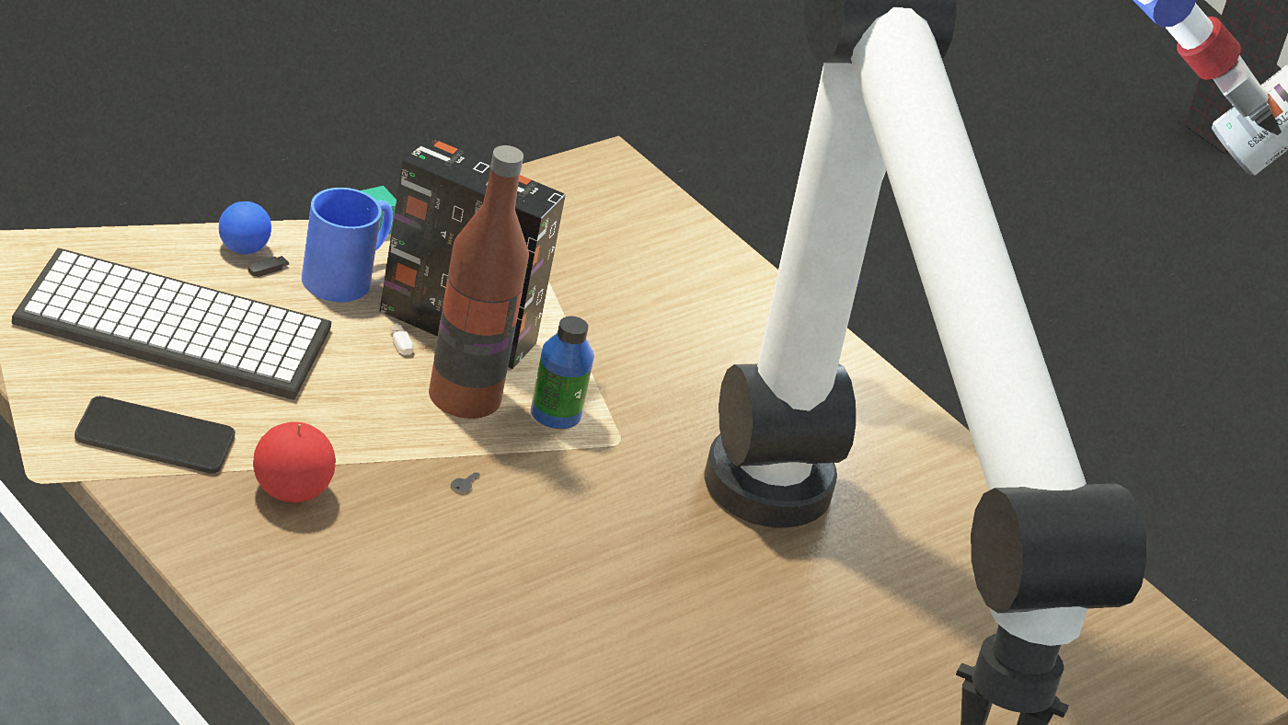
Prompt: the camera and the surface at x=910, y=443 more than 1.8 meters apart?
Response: Yes

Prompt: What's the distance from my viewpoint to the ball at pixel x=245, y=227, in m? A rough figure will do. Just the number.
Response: 3.1

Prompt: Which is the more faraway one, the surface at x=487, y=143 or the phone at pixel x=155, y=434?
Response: surface at x=487, y=143

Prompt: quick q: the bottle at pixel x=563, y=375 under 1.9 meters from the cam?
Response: No

